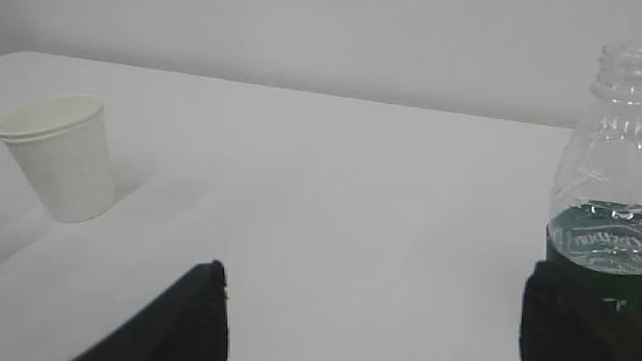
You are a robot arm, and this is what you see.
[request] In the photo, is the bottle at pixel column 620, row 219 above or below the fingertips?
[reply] above
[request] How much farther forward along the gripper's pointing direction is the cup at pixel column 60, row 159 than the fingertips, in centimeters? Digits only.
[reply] 29.2
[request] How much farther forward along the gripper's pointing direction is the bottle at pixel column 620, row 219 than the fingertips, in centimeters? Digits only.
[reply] 11.3
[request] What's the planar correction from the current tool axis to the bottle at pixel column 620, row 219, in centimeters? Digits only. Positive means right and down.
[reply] (10.9, 5.1)
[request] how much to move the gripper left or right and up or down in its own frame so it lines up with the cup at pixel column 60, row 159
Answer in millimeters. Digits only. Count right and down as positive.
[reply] (-222, 99)
